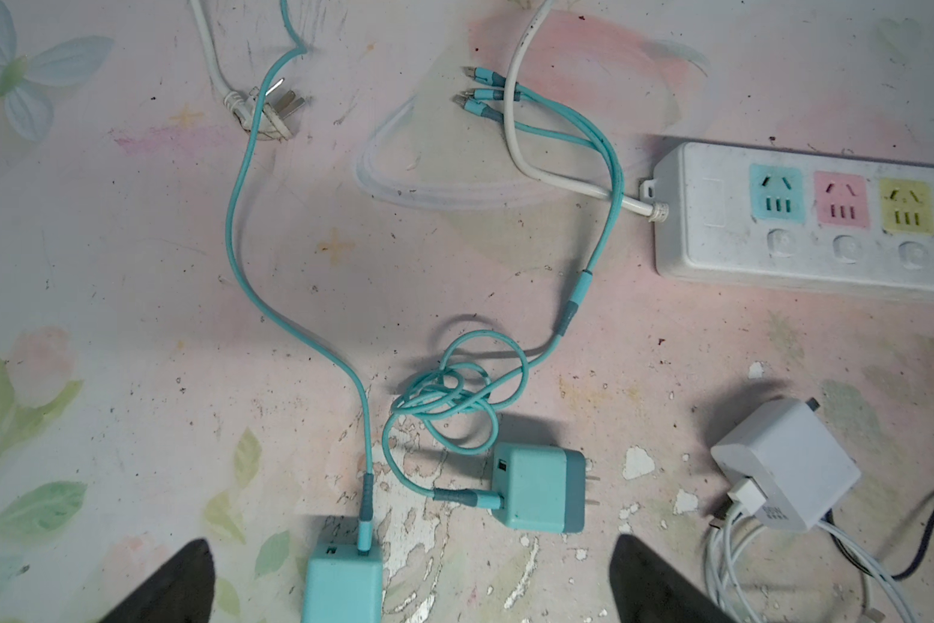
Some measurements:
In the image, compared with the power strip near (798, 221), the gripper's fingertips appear lower.
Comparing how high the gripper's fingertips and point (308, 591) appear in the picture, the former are higher.
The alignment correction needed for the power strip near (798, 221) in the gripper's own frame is 23.5 cm right and 2.5 cm up.
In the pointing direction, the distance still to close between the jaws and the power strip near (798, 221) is 18.0 cm.
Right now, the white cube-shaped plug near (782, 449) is 24.2 cm from the gripper tips.
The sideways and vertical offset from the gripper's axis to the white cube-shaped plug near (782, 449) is 20.5 cm right and 7.4 cm down.
